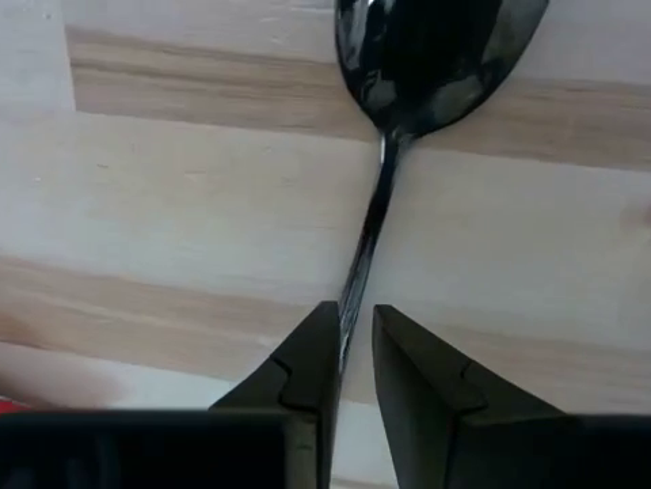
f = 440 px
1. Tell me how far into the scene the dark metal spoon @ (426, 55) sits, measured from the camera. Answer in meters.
0.103m
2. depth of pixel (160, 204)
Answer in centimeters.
13.6cm
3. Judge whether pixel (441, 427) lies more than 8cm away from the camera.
no
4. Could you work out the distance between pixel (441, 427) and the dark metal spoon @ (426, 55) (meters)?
0.081m
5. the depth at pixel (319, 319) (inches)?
3.6in
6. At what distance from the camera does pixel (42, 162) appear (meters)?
0.135m
